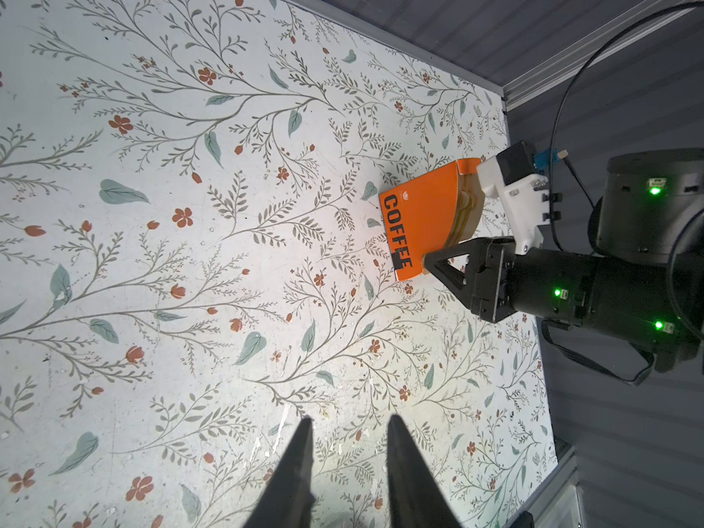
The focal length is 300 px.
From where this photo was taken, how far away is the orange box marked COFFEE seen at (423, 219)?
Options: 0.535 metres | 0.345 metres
0.345 metres
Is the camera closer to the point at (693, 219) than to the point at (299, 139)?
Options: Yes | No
Yes
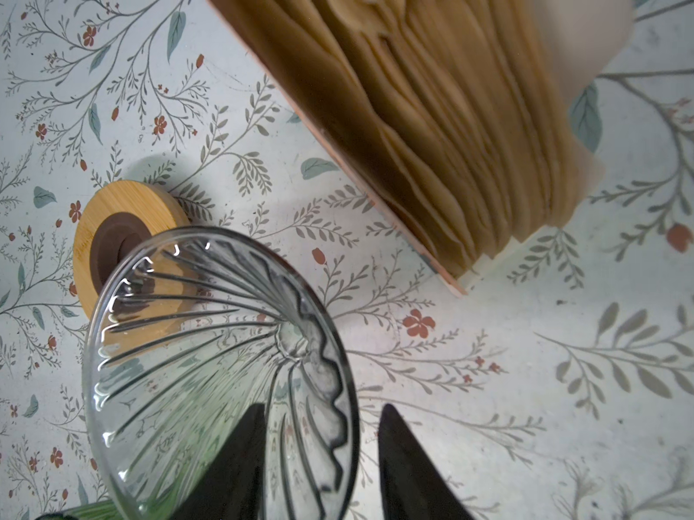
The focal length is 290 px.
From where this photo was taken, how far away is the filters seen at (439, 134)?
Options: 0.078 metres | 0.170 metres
0.078 metres
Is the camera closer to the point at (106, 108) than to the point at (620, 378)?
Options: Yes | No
No
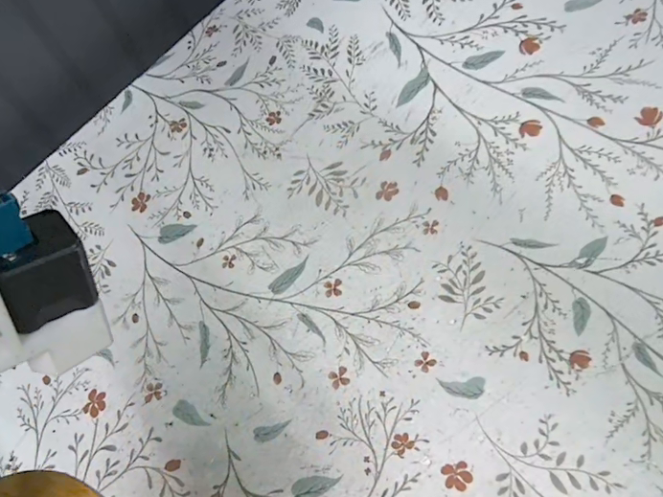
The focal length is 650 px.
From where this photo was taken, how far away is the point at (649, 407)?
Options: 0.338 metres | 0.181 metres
0.338 metres
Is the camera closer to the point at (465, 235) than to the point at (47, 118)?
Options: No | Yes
Yes
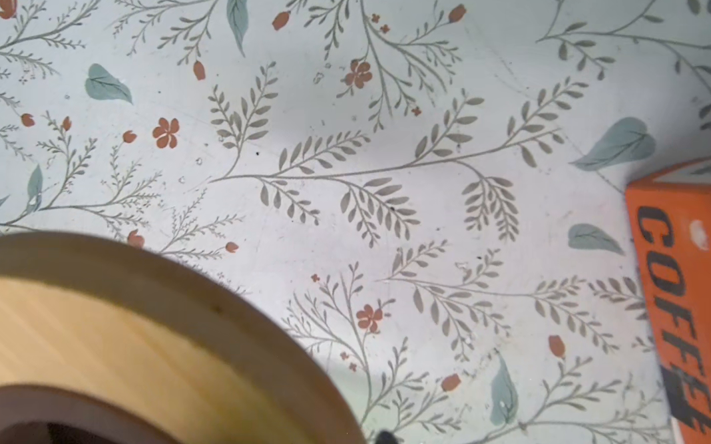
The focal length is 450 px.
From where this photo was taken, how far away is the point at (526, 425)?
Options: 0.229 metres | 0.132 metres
0.229 metres
